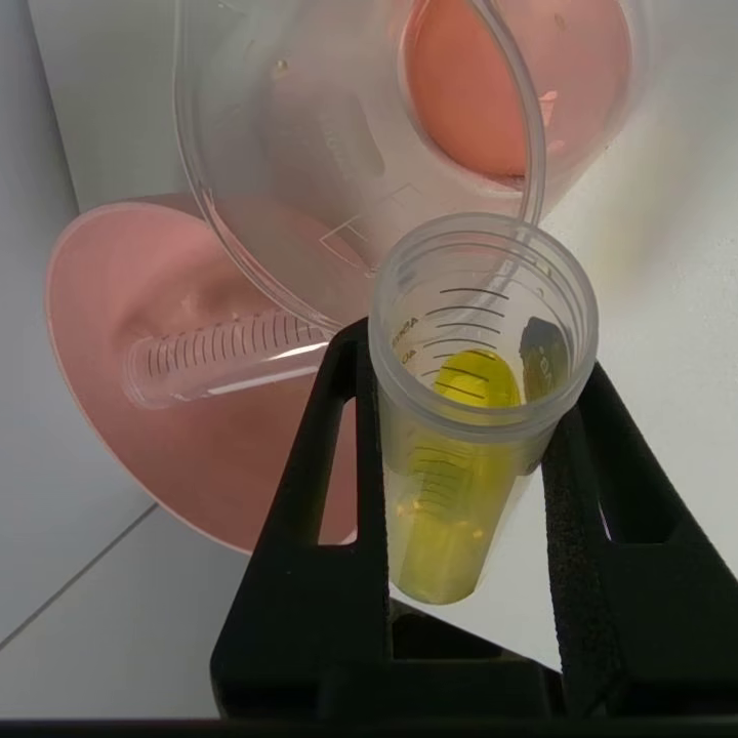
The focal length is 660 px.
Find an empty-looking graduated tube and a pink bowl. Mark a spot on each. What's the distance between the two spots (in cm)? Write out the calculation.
Empty-looking graduated tube: at (245, 352), depth ≈ 25.9 cm
Pink bowl: at (145, 275), depth ≈ 27.3 cm
Gap in the image plane ≈ 5.5 cm
Depth gap = 27.3 - 25.9 = 1.4 cm
Distance = √(gap in the image plane² + depth gap²) = √(5.5² + 1.4²) = 5.7 cm
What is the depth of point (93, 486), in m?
0.391
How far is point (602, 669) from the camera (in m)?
0.070
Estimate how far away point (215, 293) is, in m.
0.291
